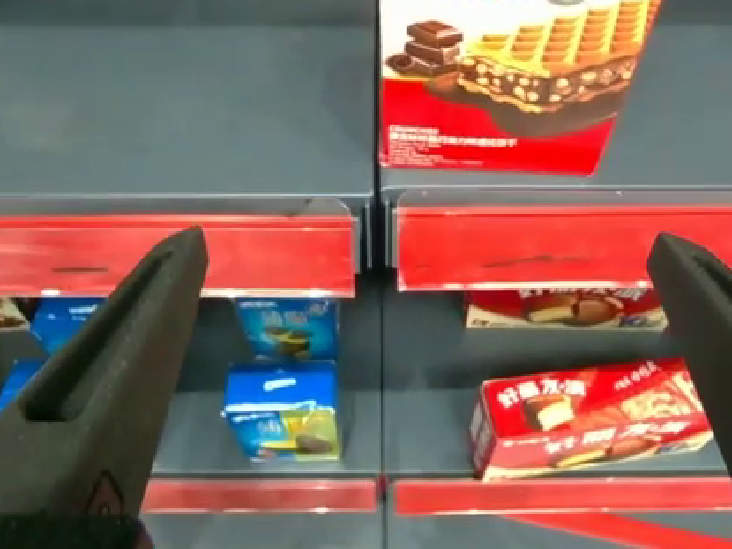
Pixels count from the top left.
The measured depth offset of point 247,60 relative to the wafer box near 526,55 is 10.8 centimeters.
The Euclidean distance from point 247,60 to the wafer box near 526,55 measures 16.9 centimeters.
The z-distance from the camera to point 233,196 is 26.0 centimeters.
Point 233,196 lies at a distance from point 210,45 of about 11.9 centimeters.
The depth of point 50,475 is 6.9 centimeters.
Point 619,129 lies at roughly 27.4 centimeters from the camera.
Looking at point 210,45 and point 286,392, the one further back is point 286,392.
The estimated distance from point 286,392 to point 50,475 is 44.2 centimeters.
